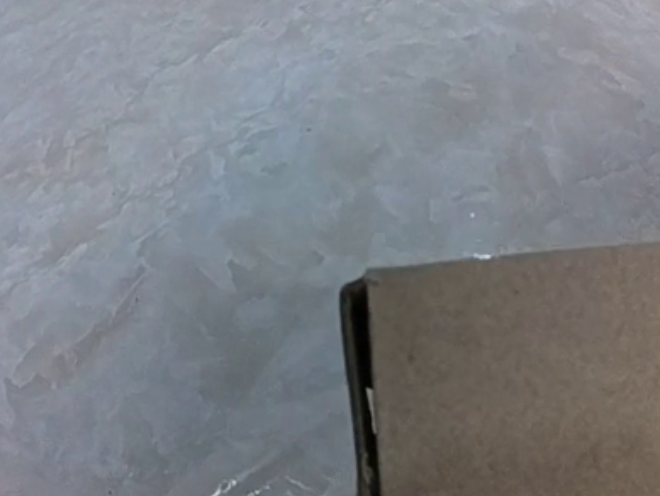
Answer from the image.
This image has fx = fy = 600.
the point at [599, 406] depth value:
5.9cm
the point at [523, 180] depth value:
26.3cm
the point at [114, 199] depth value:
27.2cm
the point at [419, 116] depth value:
28.8cm
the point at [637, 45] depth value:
31.6cm
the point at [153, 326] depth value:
23.5cm
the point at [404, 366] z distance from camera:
6.3cm
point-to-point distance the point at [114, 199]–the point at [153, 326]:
7.3cm
